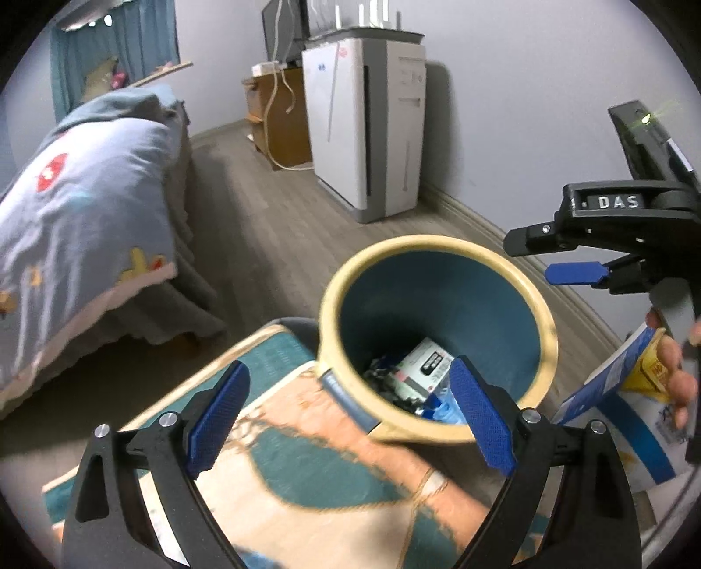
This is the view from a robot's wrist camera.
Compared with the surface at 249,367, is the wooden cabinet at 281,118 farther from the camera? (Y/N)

Y

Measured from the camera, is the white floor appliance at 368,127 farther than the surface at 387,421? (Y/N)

Y

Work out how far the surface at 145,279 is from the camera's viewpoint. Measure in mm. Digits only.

270

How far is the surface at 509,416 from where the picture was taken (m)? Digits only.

0.067

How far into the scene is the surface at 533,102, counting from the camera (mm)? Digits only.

395

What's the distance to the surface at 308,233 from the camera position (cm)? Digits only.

81.6

